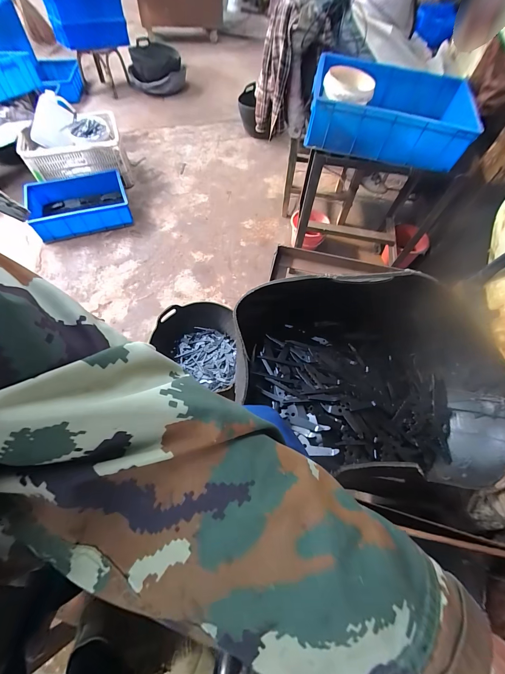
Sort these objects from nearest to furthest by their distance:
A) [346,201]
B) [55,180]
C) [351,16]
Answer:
1. [351,16]
2. [346,201]
3. [55,180]

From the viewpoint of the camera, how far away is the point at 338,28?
1.009 metres

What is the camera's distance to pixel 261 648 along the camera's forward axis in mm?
148

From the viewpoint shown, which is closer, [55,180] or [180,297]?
[180,297]

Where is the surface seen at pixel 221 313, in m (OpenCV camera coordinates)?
(-0.136, -0.103, 1.196)

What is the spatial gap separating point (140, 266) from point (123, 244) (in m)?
0.236

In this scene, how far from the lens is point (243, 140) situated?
7.509 ft

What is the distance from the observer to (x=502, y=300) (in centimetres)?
53.3

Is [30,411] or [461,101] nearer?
[30,411]

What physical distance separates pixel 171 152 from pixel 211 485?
2.683 m

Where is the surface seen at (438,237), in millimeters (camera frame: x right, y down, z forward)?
(952, -510, 1406)

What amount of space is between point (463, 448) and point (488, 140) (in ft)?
4.460

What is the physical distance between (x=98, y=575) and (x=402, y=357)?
55.6 centimetres

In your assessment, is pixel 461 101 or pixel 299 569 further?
pixel 461 101

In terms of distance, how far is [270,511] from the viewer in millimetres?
151

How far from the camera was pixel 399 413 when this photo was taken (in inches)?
18.43

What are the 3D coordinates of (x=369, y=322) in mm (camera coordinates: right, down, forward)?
(237, -29, 559)

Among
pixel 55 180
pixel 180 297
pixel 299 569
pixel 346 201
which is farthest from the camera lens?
pixel 55 180

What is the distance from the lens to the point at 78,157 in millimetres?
1774

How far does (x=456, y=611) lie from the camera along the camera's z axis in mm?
147

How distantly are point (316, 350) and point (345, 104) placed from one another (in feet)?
2.686

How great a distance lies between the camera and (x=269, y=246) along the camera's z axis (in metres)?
1.595

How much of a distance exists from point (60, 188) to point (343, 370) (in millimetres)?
2242
